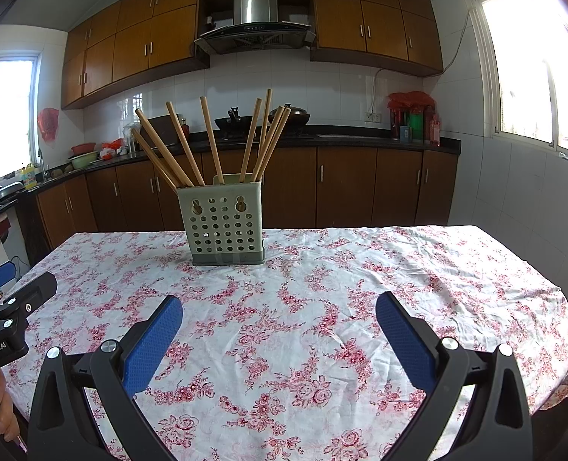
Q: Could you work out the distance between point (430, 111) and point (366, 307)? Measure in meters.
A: 2.0
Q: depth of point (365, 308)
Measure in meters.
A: 0.3
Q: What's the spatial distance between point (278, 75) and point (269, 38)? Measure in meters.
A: 0.4
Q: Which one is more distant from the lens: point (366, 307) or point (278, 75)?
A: point (278, 75)
